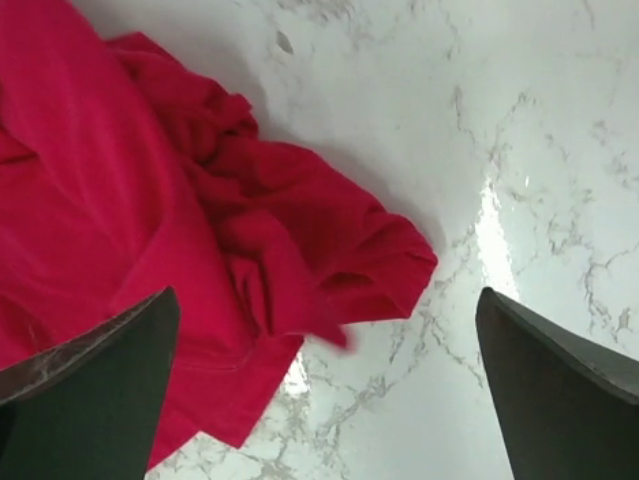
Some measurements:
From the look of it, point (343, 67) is 270 millimetres from the camera.
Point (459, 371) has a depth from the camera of 300 millimetres.
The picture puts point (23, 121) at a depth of 267 millimetres.
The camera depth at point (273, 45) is 274 millimetres.
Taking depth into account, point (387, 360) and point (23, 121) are 230 millimetres apart.
